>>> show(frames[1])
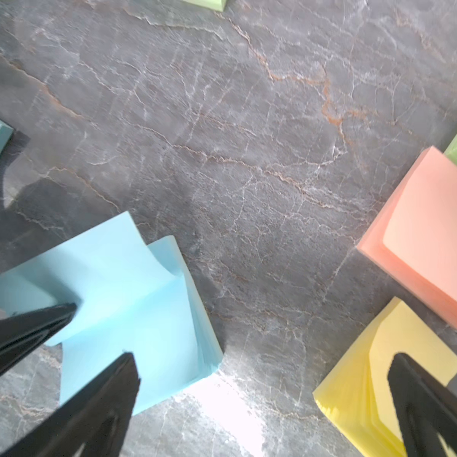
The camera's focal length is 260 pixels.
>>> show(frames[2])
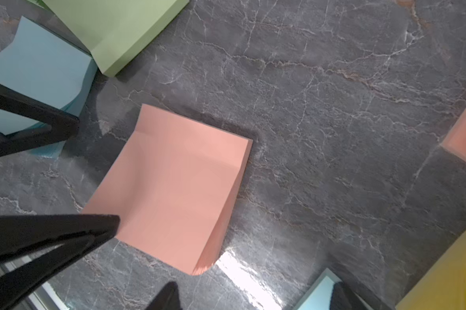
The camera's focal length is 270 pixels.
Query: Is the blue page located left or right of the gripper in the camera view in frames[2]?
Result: left
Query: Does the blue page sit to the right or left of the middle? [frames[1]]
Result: left
